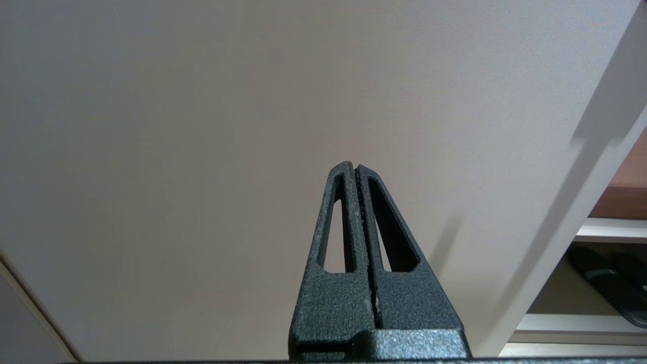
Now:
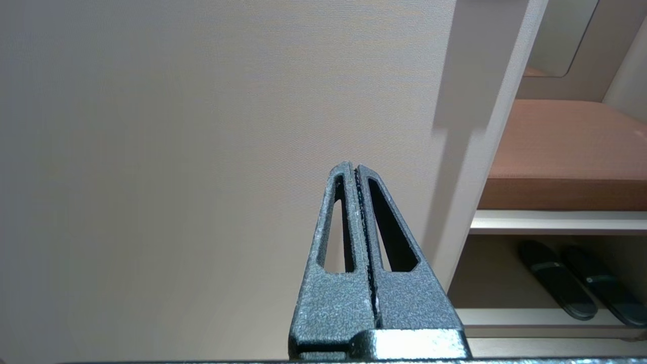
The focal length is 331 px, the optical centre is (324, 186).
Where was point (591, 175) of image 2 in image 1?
out of view
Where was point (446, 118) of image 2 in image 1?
[586, 128]
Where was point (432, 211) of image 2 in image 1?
[547, 217]
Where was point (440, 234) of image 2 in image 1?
[546, 240]
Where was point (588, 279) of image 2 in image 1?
[644, 287]
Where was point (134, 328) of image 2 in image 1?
[222, 322]
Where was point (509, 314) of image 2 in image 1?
[570, 319]
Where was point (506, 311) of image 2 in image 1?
[566, 316]
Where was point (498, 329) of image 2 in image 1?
[559, 334]
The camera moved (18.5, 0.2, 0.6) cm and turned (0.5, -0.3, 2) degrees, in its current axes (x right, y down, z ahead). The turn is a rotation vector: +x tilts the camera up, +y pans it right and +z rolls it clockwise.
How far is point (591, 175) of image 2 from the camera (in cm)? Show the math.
In image 1: out of view, so can't triangulate
Depth by eye ≈ 64.9 cm
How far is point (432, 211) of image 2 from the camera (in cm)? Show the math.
In image 1: (547, 217)
Lens distortion: small
Corrected for the turn = (547, 217) rotated by (-0.5, 0.3, -2) degrees = (551, 212)
Disparity in x = 551 - 432 = 119 px
Pixels from centre = 551 - 324 = 227 px
Depth = (focal length × move right - pixels from centre × move ahead) / disparity = (331 × 18.5 - 227 × 0.6) / 119 = (6123.5 - 136.2) / 119 = 5987.3 / 119 = 50.3 cm
